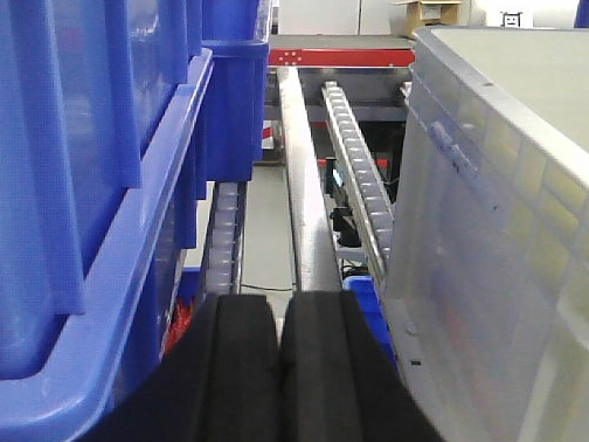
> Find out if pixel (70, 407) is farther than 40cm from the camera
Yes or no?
no
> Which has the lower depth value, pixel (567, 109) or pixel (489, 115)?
pixel (489, 115)
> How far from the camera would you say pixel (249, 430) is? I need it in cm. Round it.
around 8cm
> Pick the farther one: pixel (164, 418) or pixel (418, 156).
pixel (418, 156)
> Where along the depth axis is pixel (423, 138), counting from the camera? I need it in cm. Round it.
around 36cm
